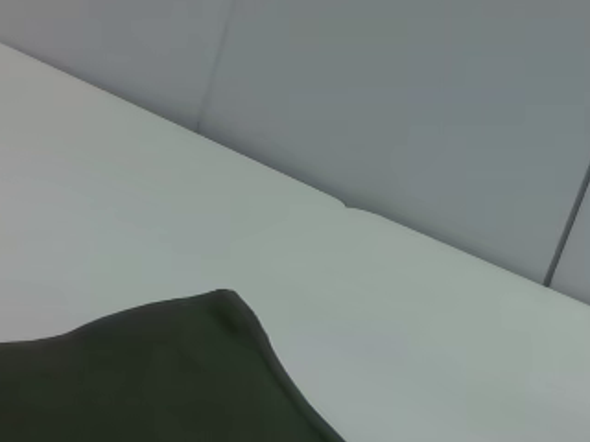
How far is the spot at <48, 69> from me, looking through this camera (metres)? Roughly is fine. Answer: roughly 1.11 m
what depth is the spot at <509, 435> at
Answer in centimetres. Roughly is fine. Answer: roughly 56 cm
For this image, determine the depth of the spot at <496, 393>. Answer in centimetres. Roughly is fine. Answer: roughly 62 cm
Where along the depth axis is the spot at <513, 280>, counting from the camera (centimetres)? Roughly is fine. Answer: roughly 88 cm
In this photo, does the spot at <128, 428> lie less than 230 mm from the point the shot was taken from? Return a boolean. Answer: false
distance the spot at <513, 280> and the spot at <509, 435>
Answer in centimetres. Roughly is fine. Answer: roughly 33 cm
